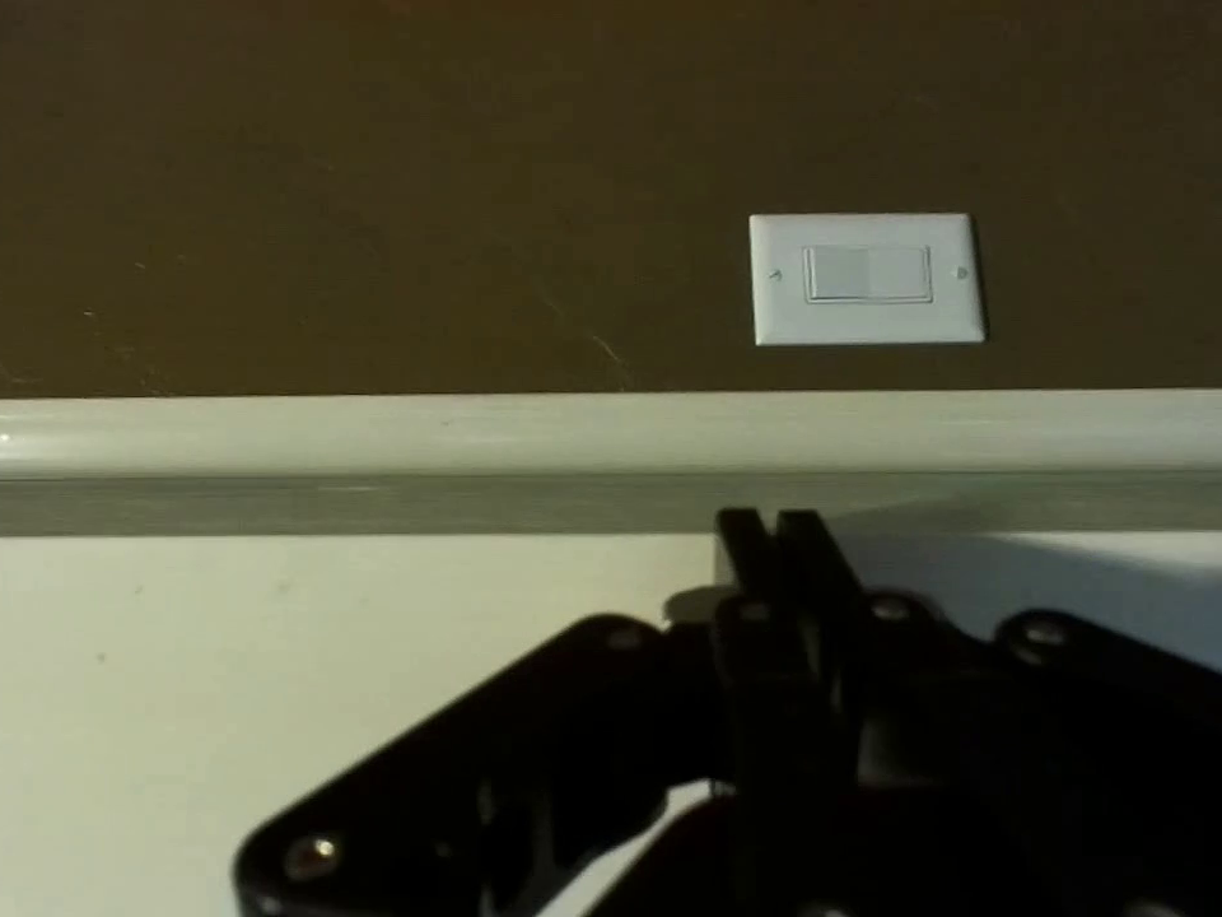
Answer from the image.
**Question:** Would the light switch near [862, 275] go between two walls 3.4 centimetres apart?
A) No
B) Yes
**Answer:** A

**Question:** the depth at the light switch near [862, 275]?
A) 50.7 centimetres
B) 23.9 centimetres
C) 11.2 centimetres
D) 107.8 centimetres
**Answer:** A

